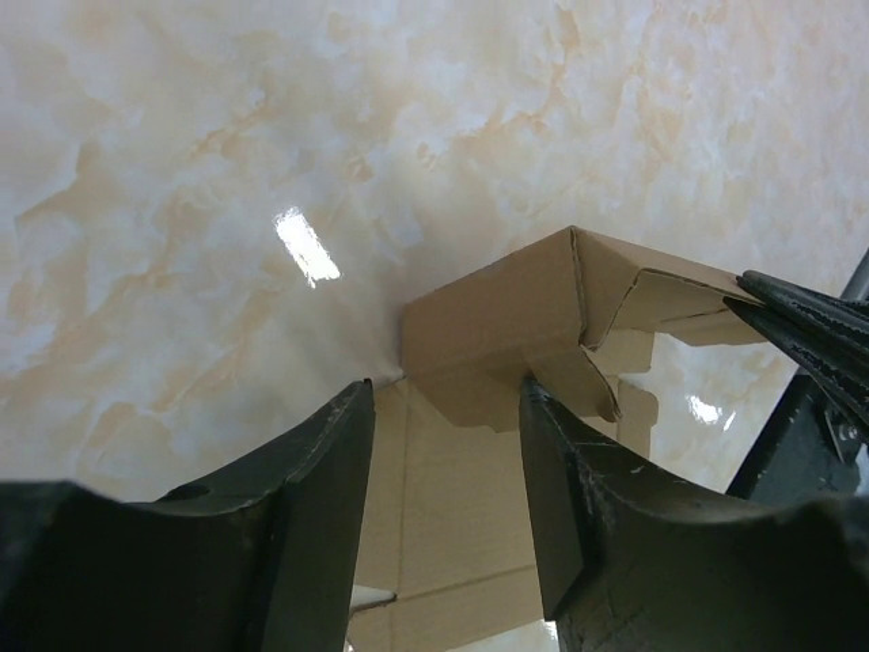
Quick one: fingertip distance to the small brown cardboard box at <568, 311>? 0.043m
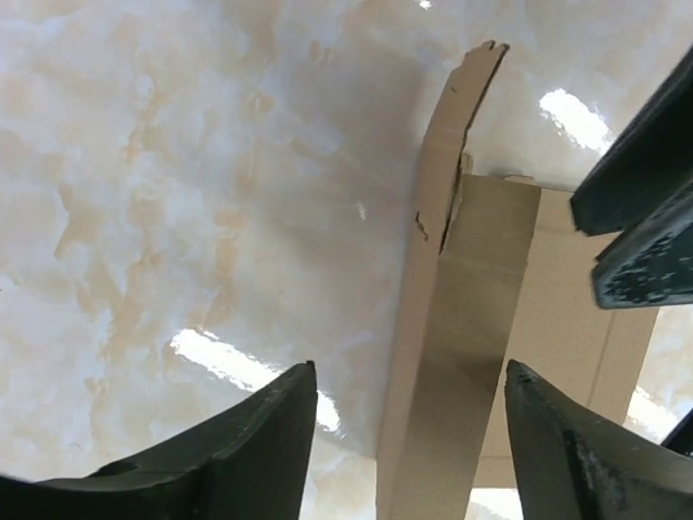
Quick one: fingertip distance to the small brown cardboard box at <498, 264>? 0.042m
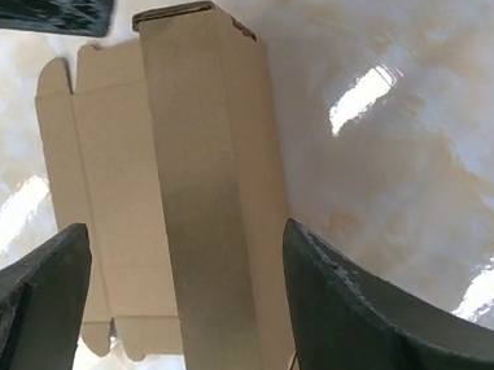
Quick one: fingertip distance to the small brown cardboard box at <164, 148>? 0.027m
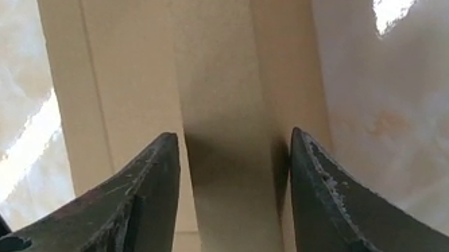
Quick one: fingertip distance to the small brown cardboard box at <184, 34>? 0.034m
